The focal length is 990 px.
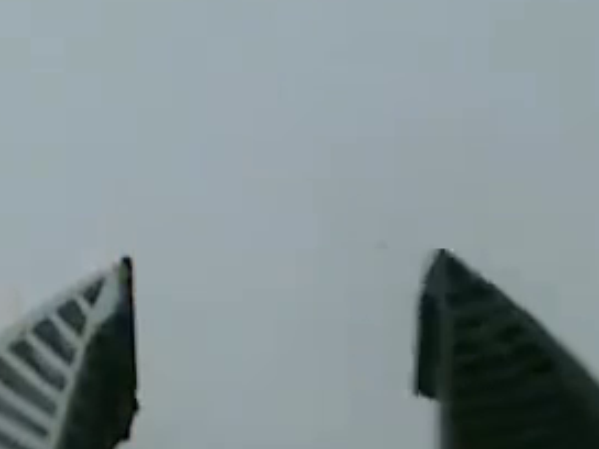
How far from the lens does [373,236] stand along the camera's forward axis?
44.8 cm

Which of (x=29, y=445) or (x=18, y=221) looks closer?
(x=29, y=445)

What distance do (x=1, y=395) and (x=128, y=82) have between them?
1.000 ft

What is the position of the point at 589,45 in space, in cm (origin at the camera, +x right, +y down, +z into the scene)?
(12.8, -8.0, 44.4)

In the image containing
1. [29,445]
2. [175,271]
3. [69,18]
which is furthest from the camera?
[175,271]

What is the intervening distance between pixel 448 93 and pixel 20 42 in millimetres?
183

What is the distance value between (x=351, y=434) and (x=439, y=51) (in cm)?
18.3

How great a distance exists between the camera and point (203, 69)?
397 millimetres

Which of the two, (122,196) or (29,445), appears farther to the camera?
(122,196)

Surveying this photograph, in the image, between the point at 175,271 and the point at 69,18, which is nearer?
the point at 69,18

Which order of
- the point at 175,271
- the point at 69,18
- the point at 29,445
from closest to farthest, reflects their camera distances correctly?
the point at 29,445 < the point at 69,18 < the point at 175,271

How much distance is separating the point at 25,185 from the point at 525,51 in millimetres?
222

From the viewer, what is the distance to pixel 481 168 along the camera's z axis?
1.480 ft

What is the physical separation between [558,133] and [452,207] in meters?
0.06

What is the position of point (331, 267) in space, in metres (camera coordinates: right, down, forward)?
(0.014, 0.019, 0.447)

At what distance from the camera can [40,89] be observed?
380 mm

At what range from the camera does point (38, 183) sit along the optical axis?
1.290ft

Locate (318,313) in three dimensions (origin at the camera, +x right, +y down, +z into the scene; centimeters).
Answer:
(0.8, 4.0, 45.3)

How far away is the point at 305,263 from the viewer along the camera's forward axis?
442mm

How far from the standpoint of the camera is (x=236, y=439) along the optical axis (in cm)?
46.4

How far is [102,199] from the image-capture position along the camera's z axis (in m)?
0.40

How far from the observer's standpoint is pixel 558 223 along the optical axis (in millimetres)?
471

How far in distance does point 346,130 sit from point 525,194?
0.305 ft
